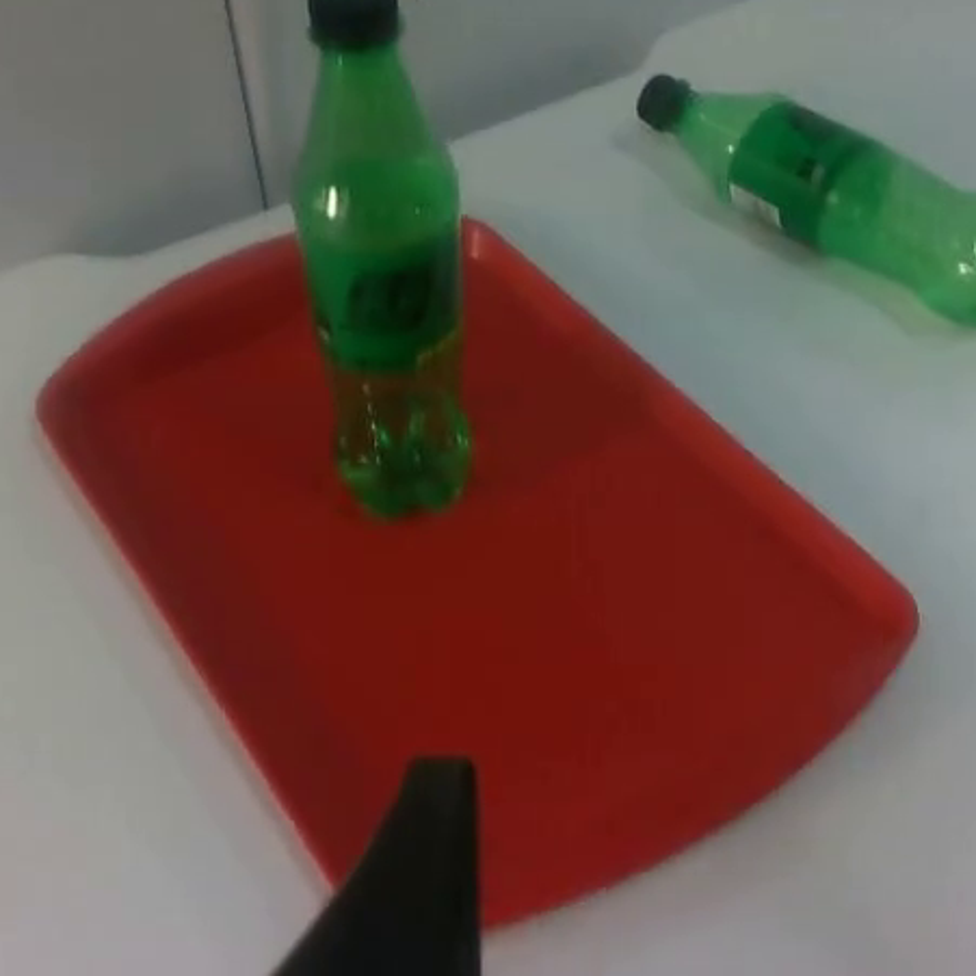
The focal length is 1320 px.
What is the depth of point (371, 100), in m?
0.44
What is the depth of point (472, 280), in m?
0.70
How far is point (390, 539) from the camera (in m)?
0.58
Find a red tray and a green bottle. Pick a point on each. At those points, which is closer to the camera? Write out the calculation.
Red tray: pixel (684, 654), depth ≈ 53.1 cm
Green bottle: pixel (384, 262), depth ≈ 47.1 cm
Depths: 47.1 < 53.1
Answer: green bottle
